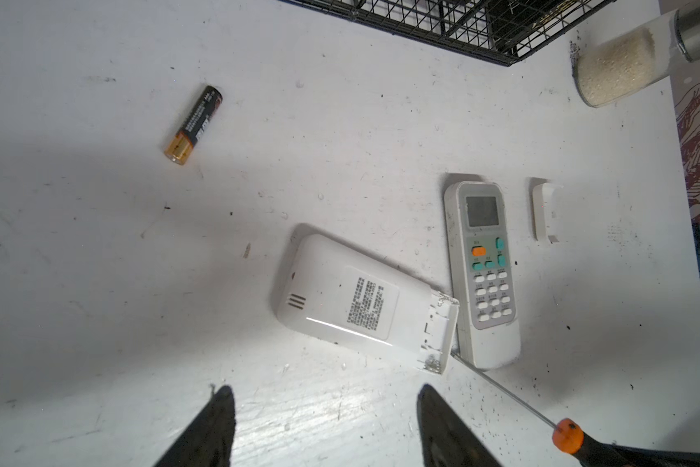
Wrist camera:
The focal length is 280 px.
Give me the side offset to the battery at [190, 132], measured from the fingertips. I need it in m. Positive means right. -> -0.07
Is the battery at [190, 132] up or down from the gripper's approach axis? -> up
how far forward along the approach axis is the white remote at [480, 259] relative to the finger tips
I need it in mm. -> 121
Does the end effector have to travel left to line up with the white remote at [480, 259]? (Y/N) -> N
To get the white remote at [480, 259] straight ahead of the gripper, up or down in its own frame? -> down
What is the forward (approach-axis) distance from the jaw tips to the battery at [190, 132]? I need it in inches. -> 4
